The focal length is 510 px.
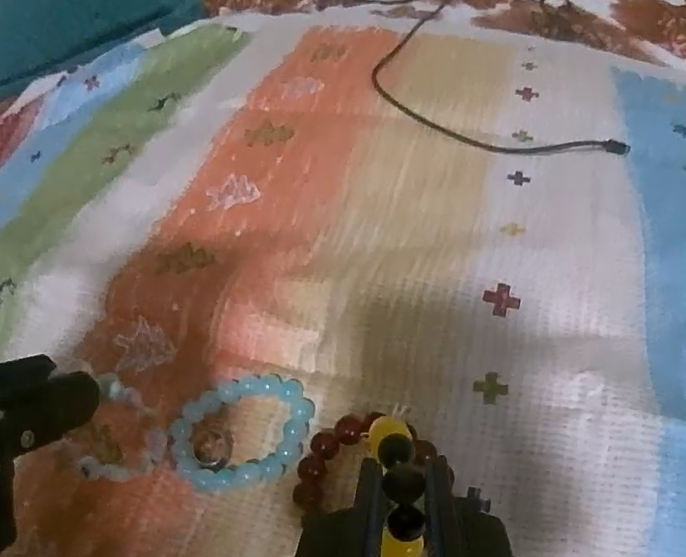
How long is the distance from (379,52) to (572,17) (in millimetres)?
260

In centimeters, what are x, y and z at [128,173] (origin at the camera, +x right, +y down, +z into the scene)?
(-17.5, -8.9, 38.6)

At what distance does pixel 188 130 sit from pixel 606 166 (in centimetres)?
33.3

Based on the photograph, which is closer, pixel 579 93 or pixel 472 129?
pixel 472 129

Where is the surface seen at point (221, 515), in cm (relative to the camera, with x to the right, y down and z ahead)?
(-5.8, 10.3, 20.8)

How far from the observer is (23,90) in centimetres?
55.9

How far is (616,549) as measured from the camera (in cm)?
16.9

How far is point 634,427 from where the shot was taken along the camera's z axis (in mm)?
196

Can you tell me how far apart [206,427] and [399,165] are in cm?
21.4

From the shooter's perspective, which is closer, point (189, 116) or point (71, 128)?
point (189, 116)

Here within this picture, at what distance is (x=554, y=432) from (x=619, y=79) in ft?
1.244

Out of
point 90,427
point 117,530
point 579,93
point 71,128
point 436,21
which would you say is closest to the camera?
point 117,530

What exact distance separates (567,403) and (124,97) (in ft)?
1.636

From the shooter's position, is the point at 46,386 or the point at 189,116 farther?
the point at 189,116

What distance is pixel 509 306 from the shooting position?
25.8cm

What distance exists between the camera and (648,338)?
0.235 meters

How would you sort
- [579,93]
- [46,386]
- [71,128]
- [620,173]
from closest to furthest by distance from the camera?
[46,386], [620,173], [579,93], [71,128]

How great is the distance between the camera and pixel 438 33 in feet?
1.607

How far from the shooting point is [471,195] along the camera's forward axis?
0.322 meters

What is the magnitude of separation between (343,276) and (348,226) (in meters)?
0.042

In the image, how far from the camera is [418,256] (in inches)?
11.36

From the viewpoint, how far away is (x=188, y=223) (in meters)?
0.334

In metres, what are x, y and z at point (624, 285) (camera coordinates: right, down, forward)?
(0.158, 0.000, 0.259)
